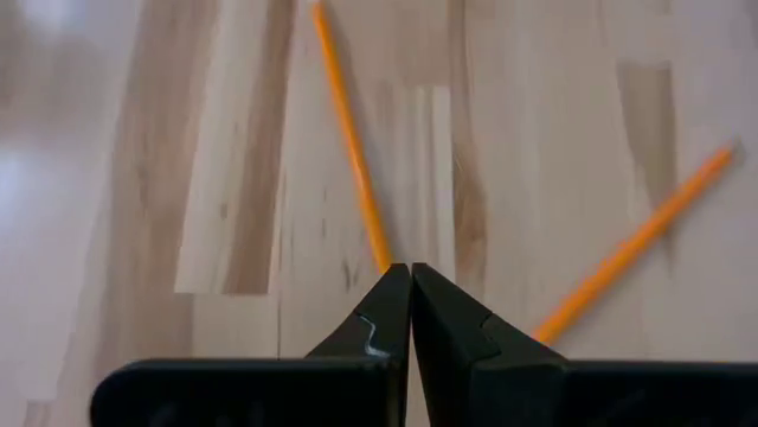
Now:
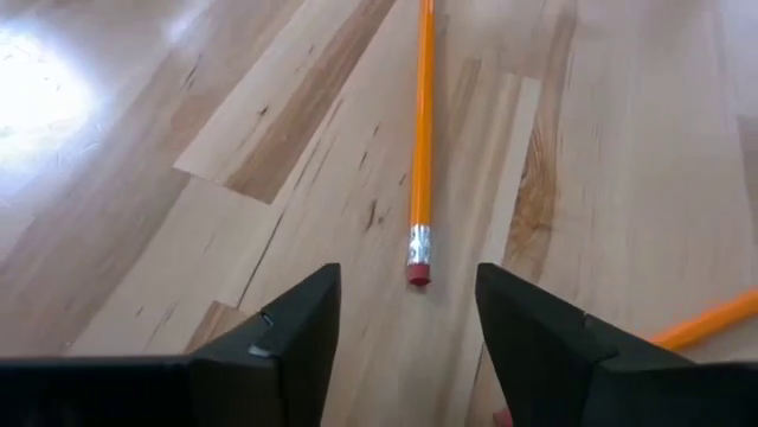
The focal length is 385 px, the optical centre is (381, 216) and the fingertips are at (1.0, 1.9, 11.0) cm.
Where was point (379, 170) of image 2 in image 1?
[339, 231]
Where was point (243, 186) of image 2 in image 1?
[238, 286]
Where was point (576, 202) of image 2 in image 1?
[499, 202]
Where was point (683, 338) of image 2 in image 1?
[580, 300]
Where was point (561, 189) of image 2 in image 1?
[485, 193]
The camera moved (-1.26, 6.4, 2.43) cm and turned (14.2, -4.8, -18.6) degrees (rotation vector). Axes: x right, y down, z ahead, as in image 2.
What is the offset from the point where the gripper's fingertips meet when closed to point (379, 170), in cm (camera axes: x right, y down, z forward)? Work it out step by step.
Same point in image 1: (339, 231)
Lens distortion: small
Corrected for the turn = (339, 231) rotated by (-14.2, 4.8, 18.6) degrees = (352, 318)
Parallax in y = 318 − 170 = 148 px
Pixels from centre = 318 − 216 = 102 px
Depth = (focal length × move down − pixels from centre × move ahead) / parallax = (385 × 6.4 − 102 × 2.43) / 148 = (2464 − 247.86) / 148 = 2216.14 / 148 = 15.0 cm
Right of the camera = (x − centre x) × depth / focal length = (379 − 381) × 15.0 / 385 = -0.1 cm
Down from the camera = (y − centre y) × depth / focal length = (170 − 216) × 15.0 / 385 = -1.8 cm
Offset = (right, down, depth) − fingertips = (-0.1, -1.8, 15.0) − (1.0, 1.9, 11.0) = (-1.1, -3.7, 4.0) cm
Between the fingers? no
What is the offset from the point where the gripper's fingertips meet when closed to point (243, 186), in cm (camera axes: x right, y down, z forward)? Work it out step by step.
Same point in image 1: (238, 286)
Lens distortion: small
Corrected for the turn = (238, 286) rotated by (-14.2, 4.8, 18.6) degrees = (235, 338)
Parallax in y = 338 − 186 = 152 px
Pixels from centre = 338 − 216 = 122 px
Depth = (focal length × move down − pixels from centre × move ahead) / parallax = (385 × 6.4 − 122 × 2.43) / 152 = (2464 − 296.46) / 152 = 2167.54 / 152 = 14.3 cm
Right of the camera = (x − centre x) × depth / focal length = (243 − 381) × 14.3 / 385 = -5.1 cm
Down from the camera = (y − centre y) × depth / focal length = (186 − 216) × 14.3 / 385 = -1.1 cm
Offset = (right, down, depth) − fingertips = (-5.1, -1.1, 14.3) − (1.0, 1.9, 11.0) = (-6.1, -3.0, 3.3) cm
Between the fingers? no
